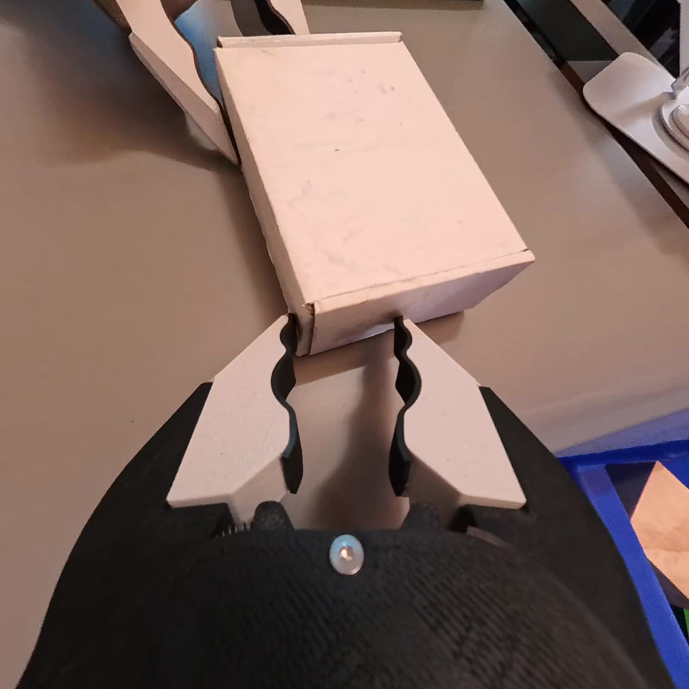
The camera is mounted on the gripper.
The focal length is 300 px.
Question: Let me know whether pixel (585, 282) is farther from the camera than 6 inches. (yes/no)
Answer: Yes

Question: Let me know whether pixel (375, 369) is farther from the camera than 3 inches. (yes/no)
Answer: Yes

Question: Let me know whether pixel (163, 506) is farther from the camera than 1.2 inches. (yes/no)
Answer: Yes

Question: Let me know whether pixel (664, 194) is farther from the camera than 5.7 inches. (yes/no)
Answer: Yes

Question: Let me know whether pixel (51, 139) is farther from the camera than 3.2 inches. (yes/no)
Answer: Yes

